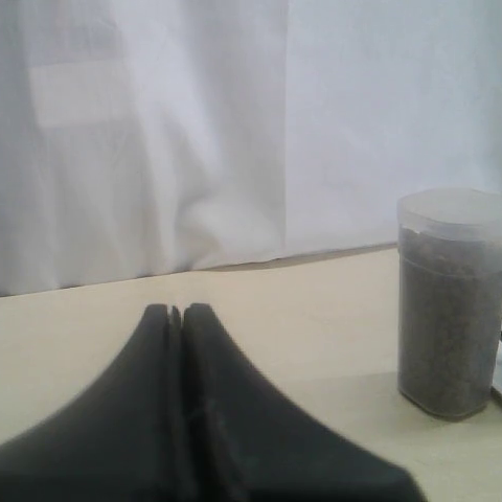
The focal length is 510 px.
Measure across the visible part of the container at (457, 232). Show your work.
Actual size: about 19.0 cm
Edges: (459, 188), (459, 417)
Size in the image = 417 - 188 = 229 px
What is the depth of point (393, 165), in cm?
71.8
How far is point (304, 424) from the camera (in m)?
0.070
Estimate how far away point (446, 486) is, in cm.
37.3
